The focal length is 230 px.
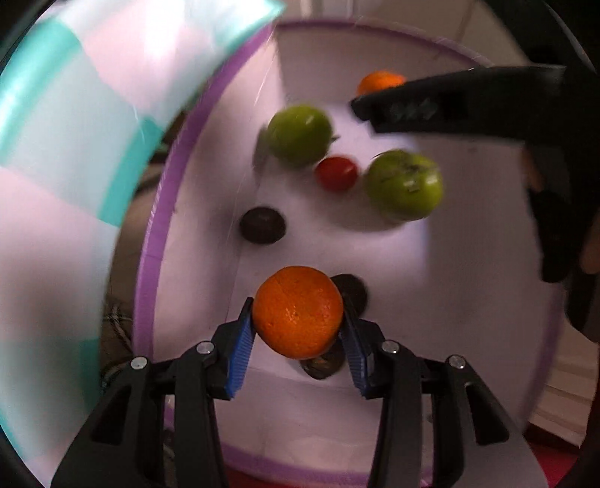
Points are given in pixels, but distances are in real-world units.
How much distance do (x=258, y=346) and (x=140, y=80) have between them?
202 millimetres

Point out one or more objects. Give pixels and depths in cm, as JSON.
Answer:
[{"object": "orange mandarin", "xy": [297, 312], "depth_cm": 9.6}, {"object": "small red tomato", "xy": [335, 173], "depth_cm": 17.1}]

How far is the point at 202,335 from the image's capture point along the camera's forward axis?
16.1cm

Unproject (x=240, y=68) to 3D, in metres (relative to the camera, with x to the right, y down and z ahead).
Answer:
(-0.043, -0.131, 0.129)

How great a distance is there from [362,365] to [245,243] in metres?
0.151

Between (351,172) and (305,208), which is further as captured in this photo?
(305,208)

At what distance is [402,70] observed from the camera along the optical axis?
0.488 ft

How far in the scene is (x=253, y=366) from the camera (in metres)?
0.181

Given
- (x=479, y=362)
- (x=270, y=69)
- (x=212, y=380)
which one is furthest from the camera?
(x=270, y=69)

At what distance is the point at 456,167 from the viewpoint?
186mm

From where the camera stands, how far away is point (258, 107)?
0.566 ft

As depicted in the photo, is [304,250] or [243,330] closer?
[243,330]

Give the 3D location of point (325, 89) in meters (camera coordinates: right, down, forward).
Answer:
(0.028, -0.160, 0.196)

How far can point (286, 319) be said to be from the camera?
9.5 centimetres

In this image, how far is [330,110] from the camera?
8.39 inches

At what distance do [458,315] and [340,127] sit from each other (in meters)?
0.211

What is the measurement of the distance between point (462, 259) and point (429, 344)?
0.081 meters

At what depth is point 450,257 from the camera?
0.174 m
